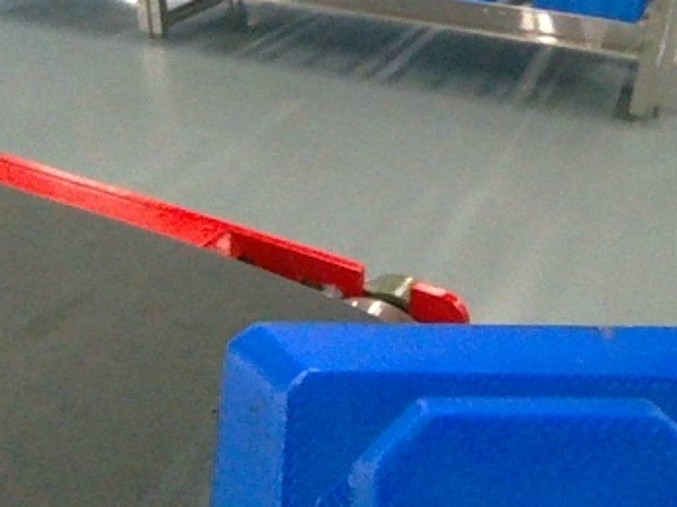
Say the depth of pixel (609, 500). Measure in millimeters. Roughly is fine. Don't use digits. sixty-three millimetres
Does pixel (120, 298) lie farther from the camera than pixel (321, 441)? yes
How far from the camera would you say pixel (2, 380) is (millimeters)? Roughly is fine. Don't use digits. four hundred ten millimetres
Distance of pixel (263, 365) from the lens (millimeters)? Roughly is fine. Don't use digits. sixty-seven millimetres
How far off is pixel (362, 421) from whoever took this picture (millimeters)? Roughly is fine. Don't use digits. sixty-six millimetres
